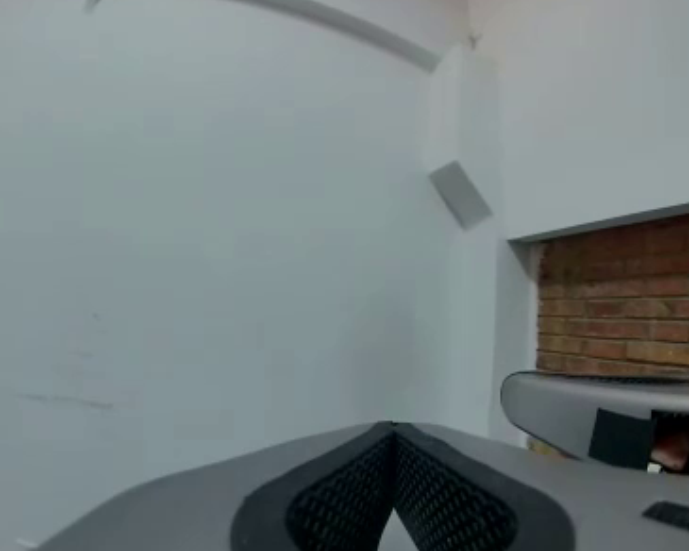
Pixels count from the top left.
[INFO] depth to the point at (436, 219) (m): 0.864
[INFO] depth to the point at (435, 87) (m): 0.876
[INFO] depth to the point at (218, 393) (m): 0.618
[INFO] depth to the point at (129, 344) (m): 0.567
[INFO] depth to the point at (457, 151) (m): 0.745
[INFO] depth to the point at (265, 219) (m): 0.694
